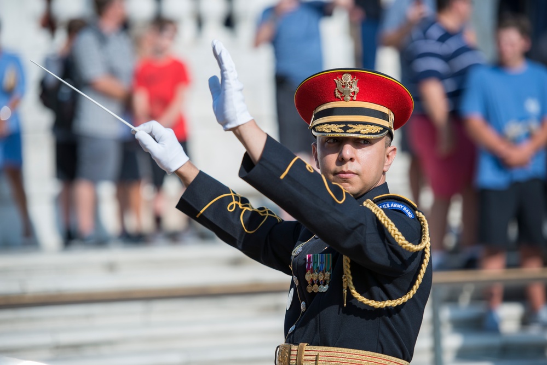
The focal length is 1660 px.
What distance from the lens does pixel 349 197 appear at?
422 centimetres

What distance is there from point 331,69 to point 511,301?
5146mm

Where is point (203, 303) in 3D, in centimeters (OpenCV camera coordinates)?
(-44, 77, 1050)

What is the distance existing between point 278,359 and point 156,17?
1089 centimetres

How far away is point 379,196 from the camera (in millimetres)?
4691

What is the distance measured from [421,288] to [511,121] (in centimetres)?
674

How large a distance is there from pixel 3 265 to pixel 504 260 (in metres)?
3.50

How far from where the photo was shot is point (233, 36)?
1658cm

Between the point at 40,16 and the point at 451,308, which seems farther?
the point at 40,16

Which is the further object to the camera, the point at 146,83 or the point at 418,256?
the point at 146,83

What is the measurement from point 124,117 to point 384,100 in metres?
8.22

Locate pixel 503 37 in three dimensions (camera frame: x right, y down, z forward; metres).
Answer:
(1.57, -0.99, 11.35)

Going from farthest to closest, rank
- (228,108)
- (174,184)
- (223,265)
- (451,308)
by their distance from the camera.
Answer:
(174,184), (223,265), (451,308), (228,108)

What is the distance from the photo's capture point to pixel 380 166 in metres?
4.77

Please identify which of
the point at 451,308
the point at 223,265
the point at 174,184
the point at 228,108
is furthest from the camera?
the point at 174,184

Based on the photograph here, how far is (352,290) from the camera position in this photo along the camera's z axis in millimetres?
4500

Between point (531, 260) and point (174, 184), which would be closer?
point (531, 260)

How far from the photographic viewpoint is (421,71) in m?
11.6

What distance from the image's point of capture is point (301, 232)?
5.20m

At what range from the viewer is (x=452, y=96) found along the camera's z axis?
1191 cm

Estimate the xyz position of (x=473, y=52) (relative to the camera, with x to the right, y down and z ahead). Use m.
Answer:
(1.44, -0.94, 11.94)

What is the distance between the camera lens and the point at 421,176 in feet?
42.7

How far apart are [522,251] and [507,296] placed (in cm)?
173
